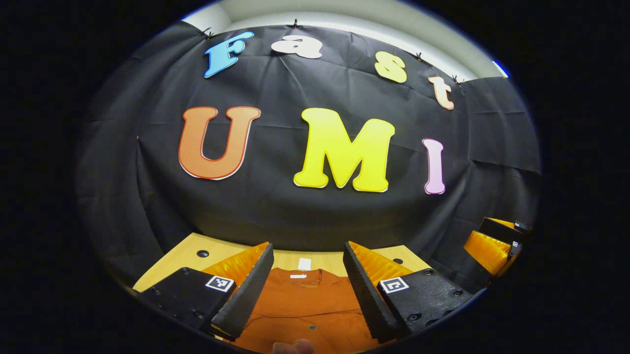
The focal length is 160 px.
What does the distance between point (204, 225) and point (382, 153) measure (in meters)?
0.795

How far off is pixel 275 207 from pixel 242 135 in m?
0.312

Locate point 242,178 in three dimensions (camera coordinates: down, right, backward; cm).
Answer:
(-0.5, -24.8, -50.6)

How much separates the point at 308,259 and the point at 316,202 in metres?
0.299

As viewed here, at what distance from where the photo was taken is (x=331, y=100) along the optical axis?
0.522 metres

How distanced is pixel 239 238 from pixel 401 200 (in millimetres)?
694

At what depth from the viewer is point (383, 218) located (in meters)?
0.581

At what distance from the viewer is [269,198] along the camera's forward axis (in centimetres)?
52.2

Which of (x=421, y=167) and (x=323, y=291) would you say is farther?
(x=421, y=167)

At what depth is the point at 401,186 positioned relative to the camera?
0.570m

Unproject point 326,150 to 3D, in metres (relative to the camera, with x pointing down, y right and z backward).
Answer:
(-0.112, 0.041, -0.527)

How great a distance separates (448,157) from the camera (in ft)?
1.943

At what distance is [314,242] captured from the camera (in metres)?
0.589

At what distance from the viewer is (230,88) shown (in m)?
0.470

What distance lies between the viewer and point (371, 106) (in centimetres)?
54.1

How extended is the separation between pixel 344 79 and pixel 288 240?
2.581ft

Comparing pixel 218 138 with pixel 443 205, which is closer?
pixel 218 138

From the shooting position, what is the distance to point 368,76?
0.537 m

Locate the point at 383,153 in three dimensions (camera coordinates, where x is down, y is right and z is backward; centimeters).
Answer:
(-11.3, 25.9, -54.8)

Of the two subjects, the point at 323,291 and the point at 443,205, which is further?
the point at 443,205

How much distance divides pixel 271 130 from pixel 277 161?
127 millimetres
